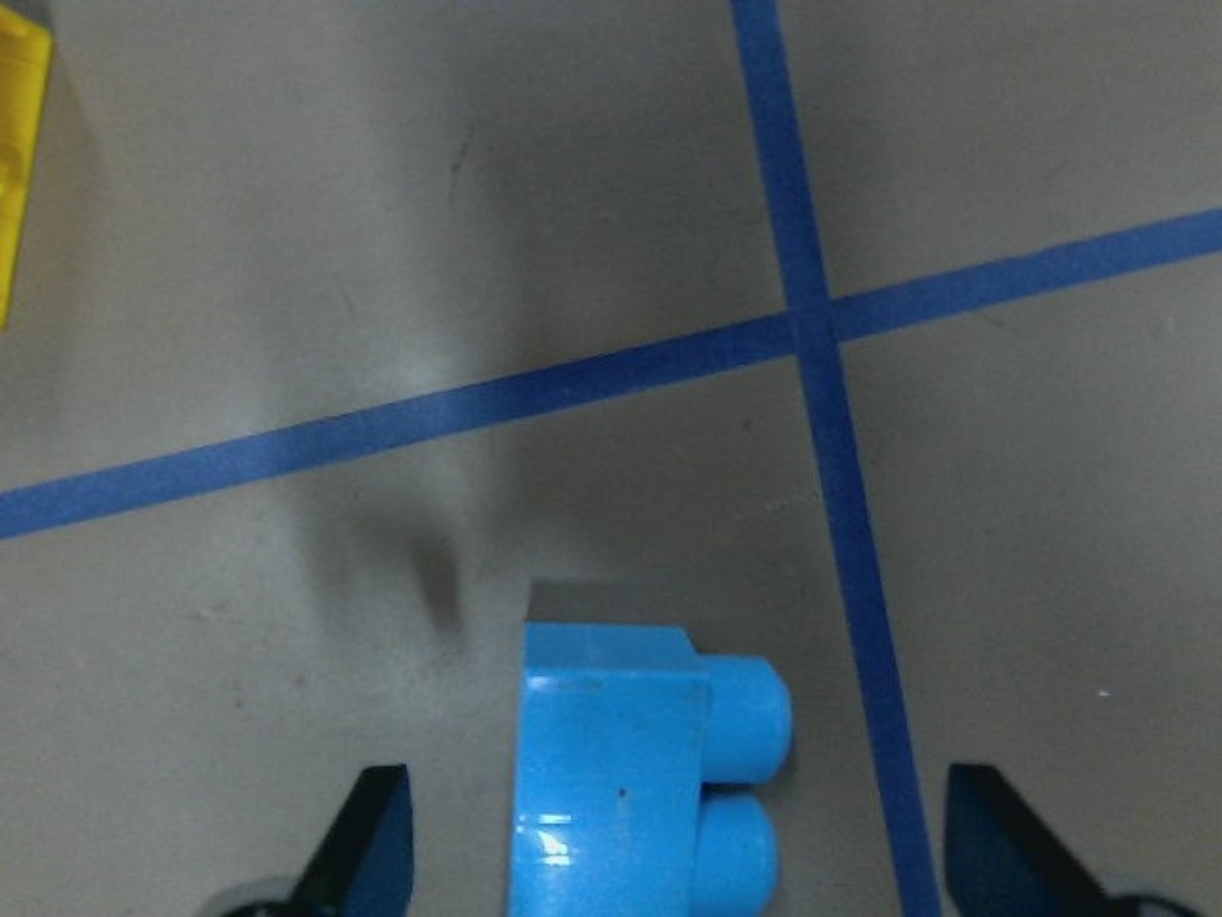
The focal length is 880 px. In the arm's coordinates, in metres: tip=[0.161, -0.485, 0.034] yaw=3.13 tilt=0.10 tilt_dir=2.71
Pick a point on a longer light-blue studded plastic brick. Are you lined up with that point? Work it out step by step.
Longer light-blue studded plastic brick: pixel (611, 784)
Where the gripper would land: (678, 759)
Error right in the picture: about -0.012 m
Error up in the picture: about -0.004 m
Picture right, in the arm's axes = (cos(yaw), sin(yaw)) = (cos(3.13), sin(3.13)) = (-1.000, 0.012)
Picture up, in the arm's axes = (-sin(yaw), cos(yaw)) = (-0.012, -1.000)
Move = error right * picture right + error up * picture up = -0.012 * (-1.000, 0.012) + (-0.004) * (-0.012, -1.000) = (0.012, 0.004) m
New position = tip + move = (0.161, -0.485) + (0.012, 0.004) = (0.173, -0.481) m
Distance to move = sqrt(0.012^2 + 0.004^2) = 0.013 m
Lined up (within 0.02 m)? 0.013 < 0.02, so yes
